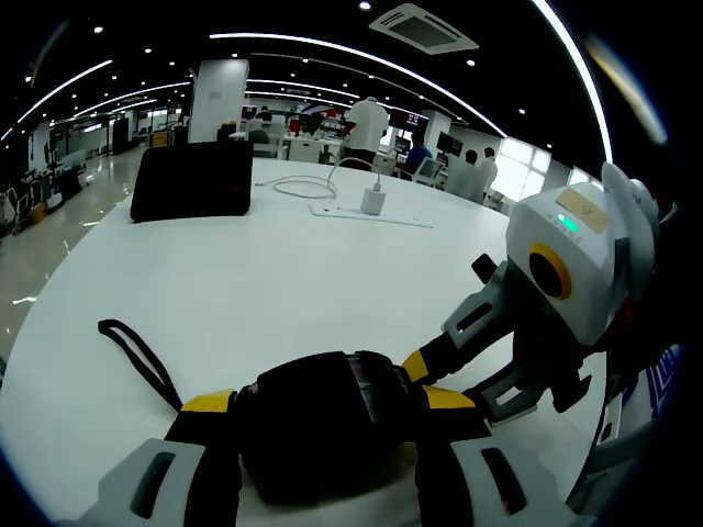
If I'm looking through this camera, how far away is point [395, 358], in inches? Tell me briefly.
The camera is separated from point [395, 358] by 7.7 in.
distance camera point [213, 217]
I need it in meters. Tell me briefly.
Along the camera's viewing axis, point [213, 217] is 0.333 m out.
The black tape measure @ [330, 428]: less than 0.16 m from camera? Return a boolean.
true
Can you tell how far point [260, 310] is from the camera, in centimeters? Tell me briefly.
Point [260, 310] appears at a camera distance of 20.7 cm.
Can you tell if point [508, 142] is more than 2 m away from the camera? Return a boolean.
true
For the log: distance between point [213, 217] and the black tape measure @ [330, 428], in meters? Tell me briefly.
A string stretched from point [213, 217] to the black tape measure @ [330, 428] would measure 0.366 m.
